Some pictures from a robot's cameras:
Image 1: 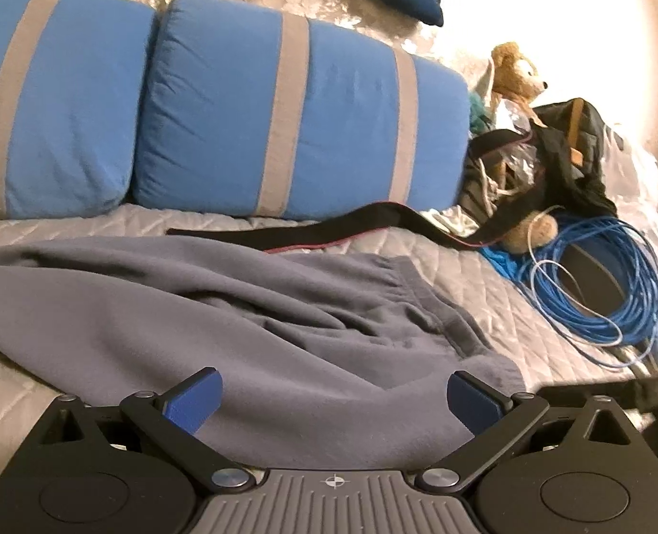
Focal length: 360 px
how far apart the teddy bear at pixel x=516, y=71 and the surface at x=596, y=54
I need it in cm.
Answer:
74.6 centimetres
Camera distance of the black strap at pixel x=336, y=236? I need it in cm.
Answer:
50.8 centimetres
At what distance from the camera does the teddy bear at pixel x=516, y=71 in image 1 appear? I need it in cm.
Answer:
83.0 centimetres
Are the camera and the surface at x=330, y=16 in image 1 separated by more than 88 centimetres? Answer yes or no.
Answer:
no
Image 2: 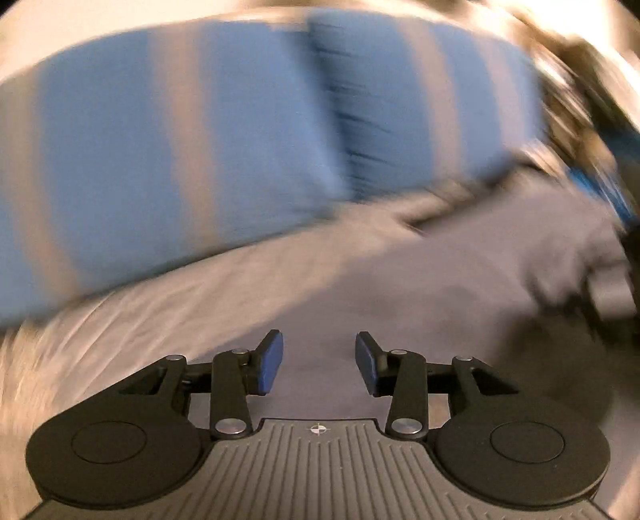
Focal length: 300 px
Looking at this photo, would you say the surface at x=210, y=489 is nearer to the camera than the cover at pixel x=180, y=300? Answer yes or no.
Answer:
yes
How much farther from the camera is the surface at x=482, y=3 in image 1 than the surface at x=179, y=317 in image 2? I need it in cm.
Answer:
47.0 centimetres
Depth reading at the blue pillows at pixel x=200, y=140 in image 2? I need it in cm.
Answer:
29.4 centimetres
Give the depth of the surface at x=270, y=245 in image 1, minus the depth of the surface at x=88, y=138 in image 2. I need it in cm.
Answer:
22.2 centimetres
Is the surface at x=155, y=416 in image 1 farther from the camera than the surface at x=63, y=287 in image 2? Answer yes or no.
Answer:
no
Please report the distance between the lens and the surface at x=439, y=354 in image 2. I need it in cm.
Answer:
21.6 centimetres
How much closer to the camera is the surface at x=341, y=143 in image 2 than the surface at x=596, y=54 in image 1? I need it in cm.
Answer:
62.2 centimetres
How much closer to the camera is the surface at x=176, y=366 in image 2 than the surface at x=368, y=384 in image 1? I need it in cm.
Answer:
16.0 centimetres
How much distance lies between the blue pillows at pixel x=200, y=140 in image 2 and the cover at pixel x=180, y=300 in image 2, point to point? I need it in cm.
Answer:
17.9 centimetres
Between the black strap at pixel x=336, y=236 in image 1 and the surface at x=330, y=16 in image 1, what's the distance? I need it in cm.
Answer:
43.8 centimetres
